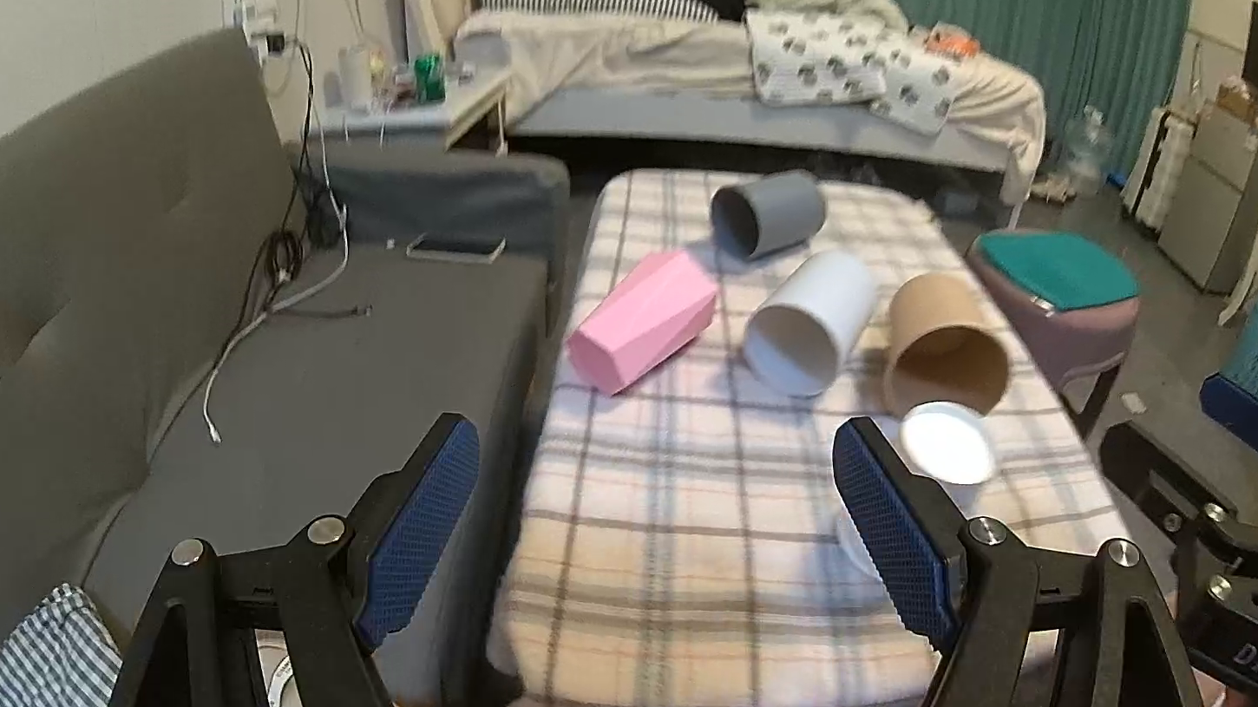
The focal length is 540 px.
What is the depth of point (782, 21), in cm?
147.5
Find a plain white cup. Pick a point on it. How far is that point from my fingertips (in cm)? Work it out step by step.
Where the fingertips would meet: at (652, 419), depth ≈ 13.1 cm
Plain white cup: at (802, 337), depth ≈ 36.4 cm
Ahead = object depth − fingertip depth = 36.4 − 13.1 = 23.3 cm
Right of the fingertips ≈ 10.4 cm
Down from the fingertips ≈ 0.6 cm
Distance = √(ahead² + right² + down²) = √(23.3² + 10.4² + 0.6²) = 25.5 cm
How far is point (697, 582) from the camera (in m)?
0.237
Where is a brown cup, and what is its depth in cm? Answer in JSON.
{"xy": [946, 353], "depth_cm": 36.3}
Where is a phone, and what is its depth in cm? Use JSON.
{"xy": [430, 247], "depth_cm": 87.9}
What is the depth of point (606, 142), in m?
1.891
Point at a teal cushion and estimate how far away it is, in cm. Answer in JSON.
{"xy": [1066, 271], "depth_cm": 59.9}
